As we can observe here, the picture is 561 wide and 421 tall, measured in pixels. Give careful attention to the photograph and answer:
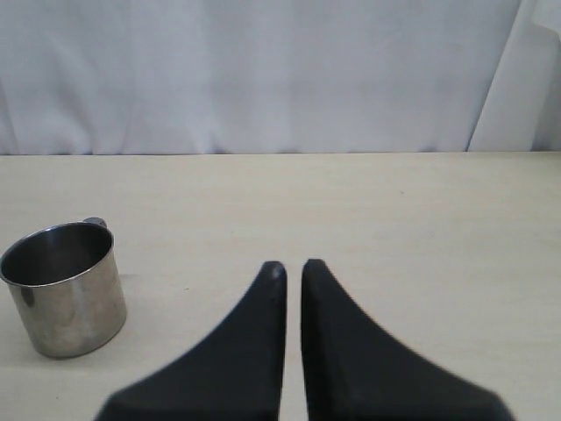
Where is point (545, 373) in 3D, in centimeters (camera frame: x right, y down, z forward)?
(20.6, 14.0, 33.8)

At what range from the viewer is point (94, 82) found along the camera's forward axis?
2.128ft

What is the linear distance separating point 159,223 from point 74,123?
27.6 cm

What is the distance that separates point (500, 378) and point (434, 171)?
373 mm

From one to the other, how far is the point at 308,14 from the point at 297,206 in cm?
27.1

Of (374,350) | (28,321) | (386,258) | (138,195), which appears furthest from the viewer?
(138,195)

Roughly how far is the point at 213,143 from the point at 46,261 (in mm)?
369

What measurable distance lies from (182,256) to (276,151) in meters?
0.30

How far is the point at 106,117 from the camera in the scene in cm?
67.7

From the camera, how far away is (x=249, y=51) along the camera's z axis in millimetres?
630

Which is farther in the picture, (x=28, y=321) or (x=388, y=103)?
(x=388, y=103)

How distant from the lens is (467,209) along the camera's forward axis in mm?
558

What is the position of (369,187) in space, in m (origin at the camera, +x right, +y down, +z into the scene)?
(0.127, -0.008, 0.610)

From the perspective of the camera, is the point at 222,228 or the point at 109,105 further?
the point at 109,105

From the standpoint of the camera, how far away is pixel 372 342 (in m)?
0.07

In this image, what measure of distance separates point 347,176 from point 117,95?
14.48 inches

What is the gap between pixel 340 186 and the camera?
0.61m

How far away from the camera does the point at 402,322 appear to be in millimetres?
383

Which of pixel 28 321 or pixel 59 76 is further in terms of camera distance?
pixel 59 76

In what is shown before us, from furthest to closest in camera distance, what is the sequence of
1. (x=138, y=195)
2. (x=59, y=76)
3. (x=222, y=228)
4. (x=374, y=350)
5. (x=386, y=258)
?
(x=59, y=76)
(x=138, y=195)
(x=222, y=228)
(x=386, y=258)
(x=374, y=350)

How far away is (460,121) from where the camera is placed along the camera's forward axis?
2.280 ft

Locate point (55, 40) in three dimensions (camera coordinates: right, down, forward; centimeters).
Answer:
(-31.7, -21.5, 61.7)

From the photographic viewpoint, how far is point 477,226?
0.52 m
